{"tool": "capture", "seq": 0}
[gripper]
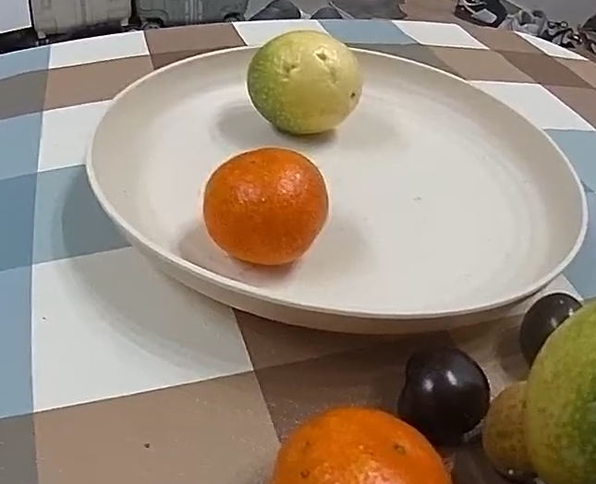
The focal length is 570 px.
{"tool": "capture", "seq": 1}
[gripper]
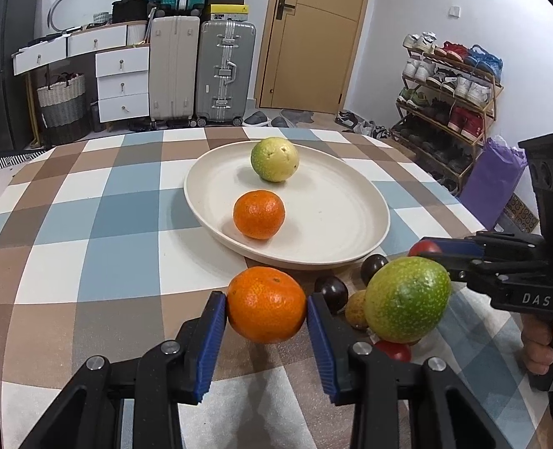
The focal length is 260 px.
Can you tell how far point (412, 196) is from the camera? 14.2 inches
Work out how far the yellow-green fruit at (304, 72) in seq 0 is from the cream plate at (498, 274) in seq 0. 4.8 inches
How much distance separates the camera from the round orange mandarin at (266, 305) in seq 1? 4.0 inches
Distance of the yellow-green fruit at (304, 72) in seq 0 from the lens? 9.9 inches
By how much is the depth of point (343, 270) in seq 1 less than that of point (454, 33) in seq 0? 10.8 inches
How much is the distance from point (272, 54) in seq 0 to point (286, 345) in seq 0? 5.4 inches
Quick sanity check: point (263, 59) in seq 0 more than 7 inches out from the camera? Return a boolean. true
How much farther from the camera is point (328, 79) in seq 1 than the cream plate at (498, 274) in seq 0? 83.0 inches
